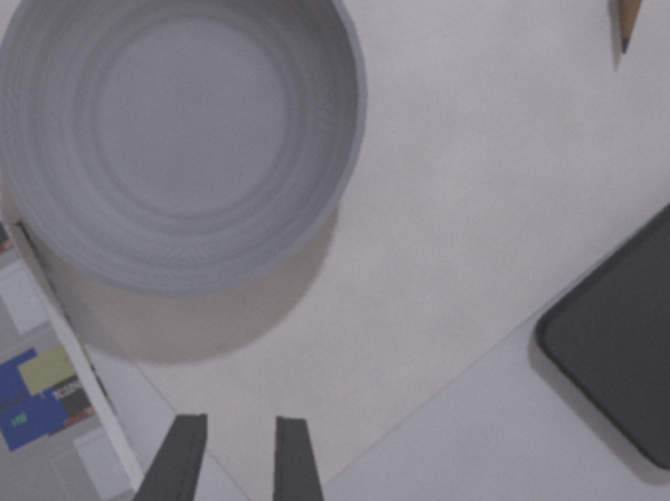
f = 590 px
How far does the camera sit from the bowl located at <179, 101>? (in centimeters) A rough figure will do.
Roughly 23cm.
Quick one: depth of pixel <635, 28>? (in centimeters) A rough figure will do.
Roughly 23cm.
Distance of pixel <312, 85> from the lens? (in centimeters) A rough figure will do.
Roughly 22cm.
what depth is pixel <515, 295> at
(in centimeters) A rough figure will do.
Roughly 23cm.
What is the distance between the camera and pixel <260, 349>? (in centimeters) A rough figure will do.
Roughly 24cm.
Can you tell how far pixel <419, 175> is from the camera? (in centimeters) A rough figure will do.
Roughly 23cm.
